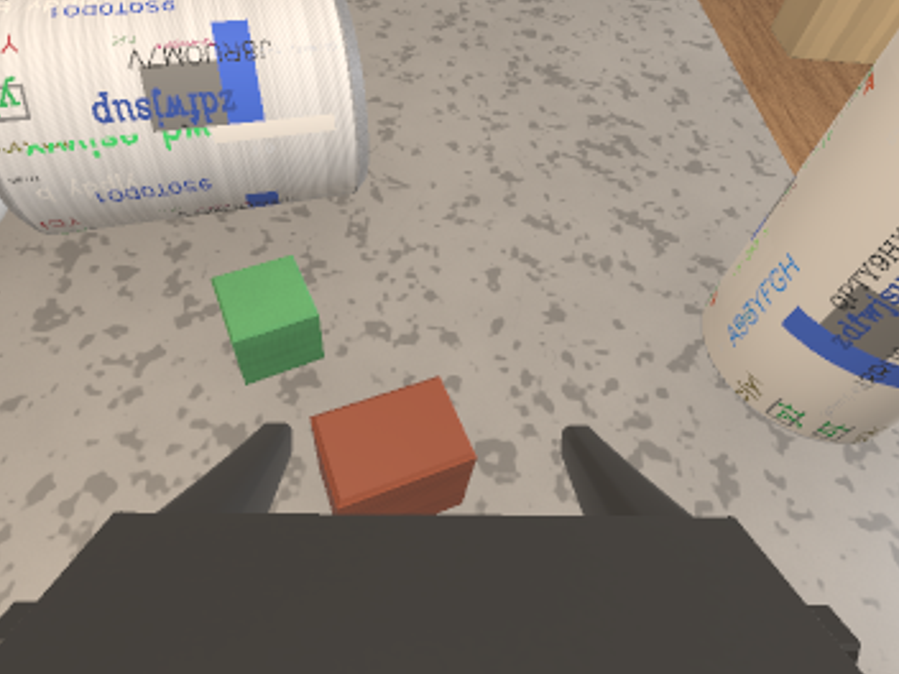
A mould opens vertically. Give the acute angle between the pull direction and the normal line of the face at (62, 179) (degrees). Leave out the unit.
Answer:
84
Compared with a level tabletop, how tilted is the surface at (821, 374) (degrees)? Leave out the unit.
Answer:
90
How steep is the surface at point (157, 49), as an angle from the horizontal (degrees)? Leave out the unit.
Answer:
31
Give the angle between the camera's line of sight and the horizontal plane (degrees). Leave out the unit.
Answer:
56
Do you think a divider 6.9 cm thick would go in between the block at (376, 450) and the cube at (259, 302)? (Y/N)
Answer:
N.
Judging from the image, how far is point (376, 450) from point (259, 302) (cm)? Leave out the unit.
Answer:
6.0
